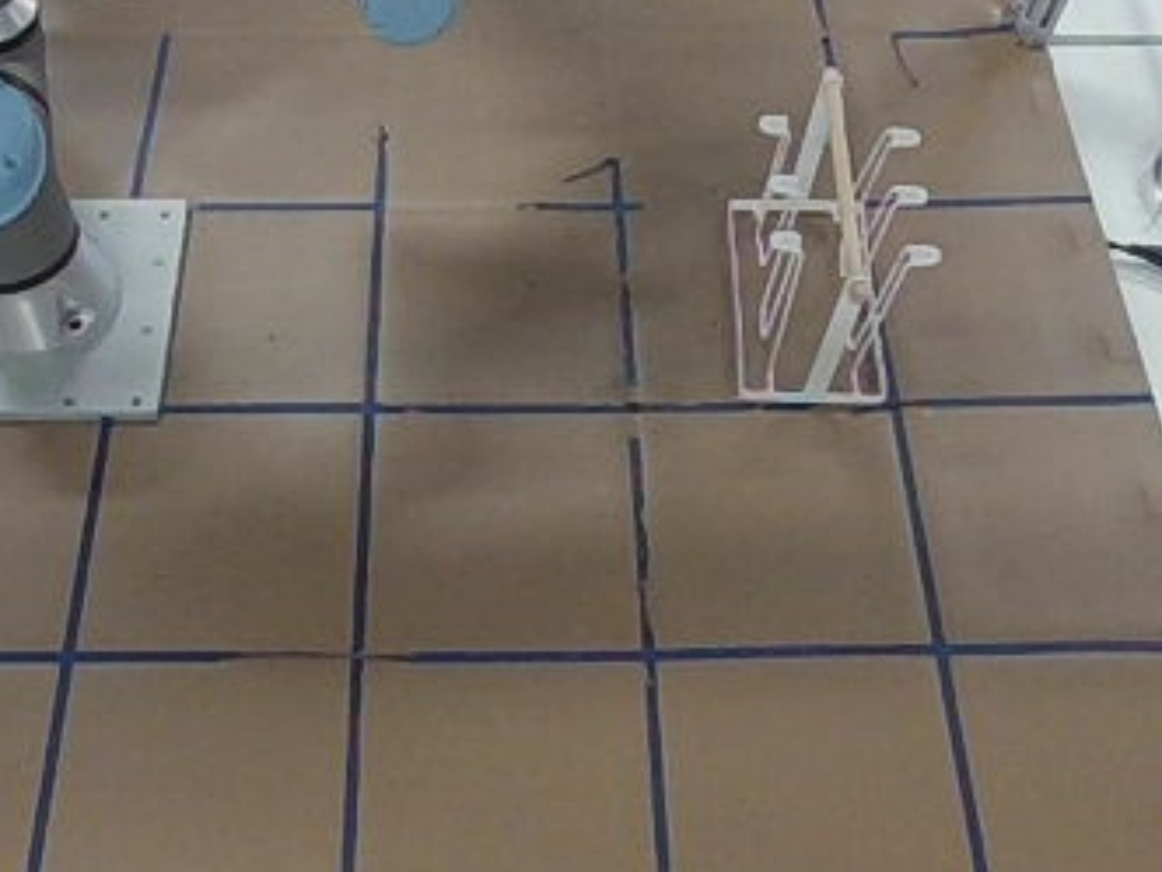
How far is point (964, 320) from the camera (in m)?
1.223
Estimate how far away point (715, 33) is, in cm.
141.7
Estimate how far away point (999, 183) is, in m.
1.303
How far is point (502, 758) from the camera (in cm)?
102.1
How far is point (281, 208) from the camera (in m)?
1.300
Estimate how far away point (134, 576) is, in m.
1.100
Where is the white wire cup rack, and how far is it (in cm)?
(803, 327), 120.2 cm
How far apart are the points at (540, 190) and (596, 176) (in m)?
0.060
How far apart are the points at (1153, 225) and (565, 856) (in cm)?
93.6
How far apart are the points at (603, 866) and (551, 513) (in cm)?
30.3
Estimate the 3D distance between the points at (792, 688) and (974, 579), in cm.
18.8
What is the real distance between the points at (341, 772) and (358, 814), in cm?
3.6
